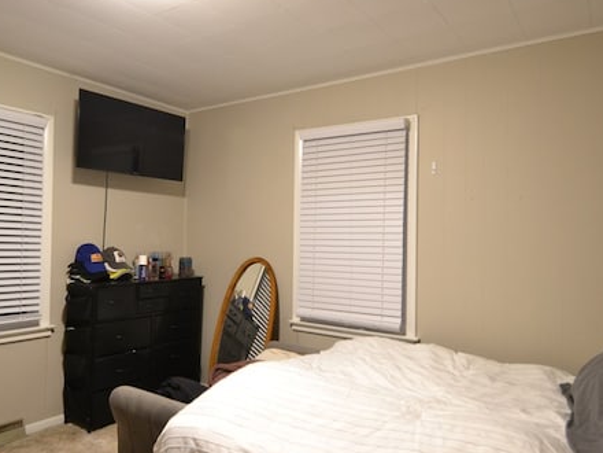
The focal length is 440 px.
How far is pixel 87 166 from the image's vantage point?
323 centimetres

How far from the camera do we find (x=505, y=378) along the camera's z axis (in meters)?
2.19

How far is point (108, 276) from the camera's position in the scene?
10.6 ft

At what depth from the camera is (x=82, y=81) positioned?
11.0 feet

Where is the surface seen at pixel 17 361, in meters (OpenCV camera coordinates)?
(-1.97, 0.93, 3.01)

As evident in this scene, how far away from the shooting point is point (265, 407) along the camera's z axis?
172 centimetres

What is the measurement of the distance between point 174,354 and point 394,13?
2988 millimetres

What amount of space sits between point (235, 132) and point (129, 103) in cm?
89

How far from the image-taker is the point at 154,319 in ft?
11.5

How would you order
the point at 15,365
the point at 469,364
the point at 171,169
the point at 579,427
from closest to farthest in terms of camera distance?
the point at 579,427 < the point at 469,364 < the point at 15,365 < the point at 171,169

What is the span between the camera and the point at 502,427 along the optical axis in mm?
1434

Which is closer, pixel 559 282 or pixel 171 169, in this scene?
pixel 559 282

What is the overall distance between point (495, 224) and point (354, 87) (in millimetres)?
1398

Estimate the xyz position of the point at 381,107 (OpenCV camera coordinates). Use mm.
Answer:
(563, -837, 3161)

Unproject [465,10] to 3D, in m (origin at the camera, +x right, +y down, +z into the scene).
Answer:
(0.83, -1.10, 2.29)

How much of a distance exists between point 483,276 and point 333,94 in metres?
1.69

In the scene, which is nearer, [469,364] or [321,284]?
[469,364]

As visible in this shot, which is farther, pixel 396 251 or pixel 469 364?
pixel 396 251

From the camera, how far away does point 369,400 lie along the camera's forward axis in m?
1.83

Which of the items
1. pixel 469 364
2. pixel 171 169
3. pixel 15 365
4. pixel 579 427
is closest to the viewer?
pixel 579 427

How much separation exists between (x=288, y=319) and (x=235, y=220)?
0.98m

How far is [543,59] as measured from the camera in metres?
2.62

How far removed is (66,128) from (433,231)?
9.02 feet
